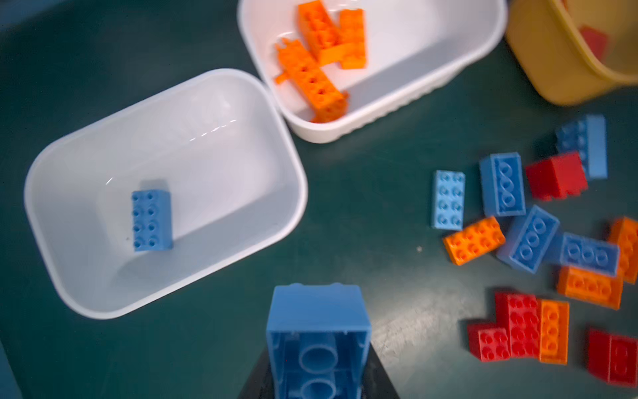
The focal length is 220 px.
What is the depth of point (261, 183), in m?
0.27
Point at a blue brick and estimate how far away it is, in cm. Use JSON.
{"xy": [501, 168], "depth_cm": 25.6}
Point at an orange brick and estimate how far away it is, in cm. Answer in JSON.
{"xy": [481, 237], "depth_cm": 26.1}
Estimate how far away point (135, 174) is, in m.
0.26
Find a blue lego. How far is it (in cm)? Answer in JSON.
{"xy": [320, 327], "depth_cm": 6.7}
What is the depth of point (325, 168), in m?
0.27
